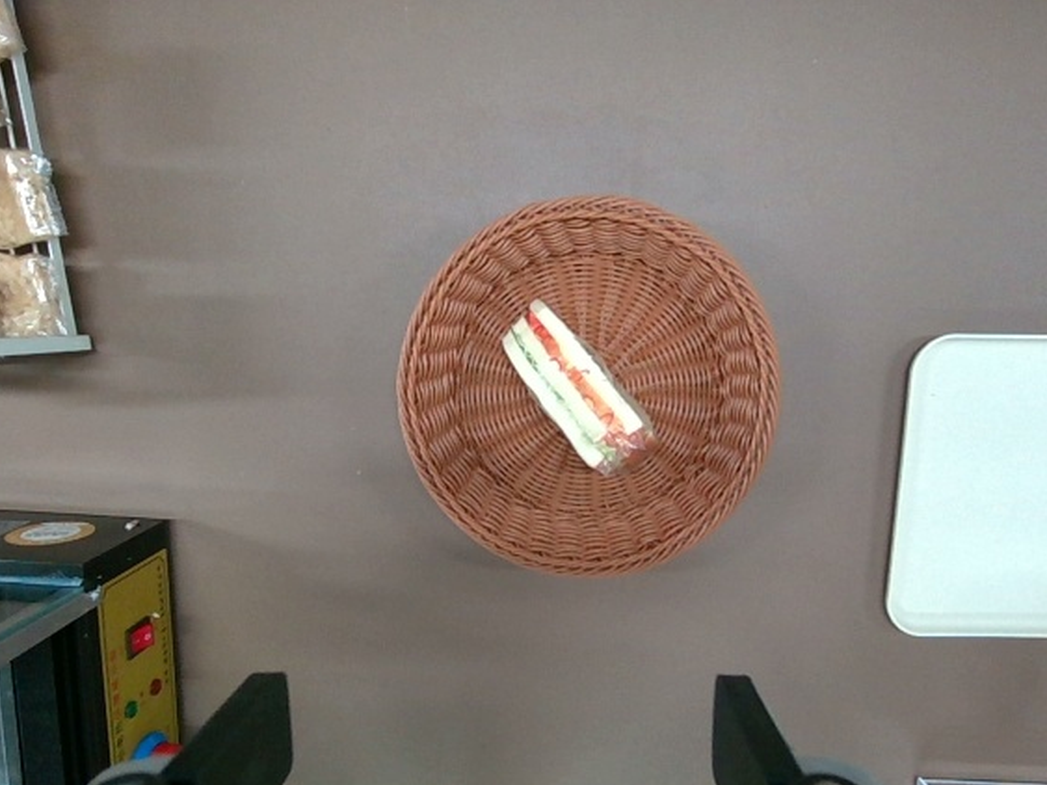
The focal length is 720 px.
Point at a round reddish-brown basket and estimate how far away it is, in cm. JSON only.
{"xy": [445, 465], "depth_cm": 58.6}
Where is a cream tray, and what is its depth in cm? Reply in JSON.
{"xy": [1029, 482], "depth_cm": 61.5}
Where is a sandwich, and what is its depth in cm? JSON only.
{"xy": [575, 387], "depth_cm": 51.1}
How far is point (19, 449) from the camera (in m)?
0.629
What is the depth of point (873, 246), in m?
0.581
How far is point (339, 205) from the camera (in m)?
0.584
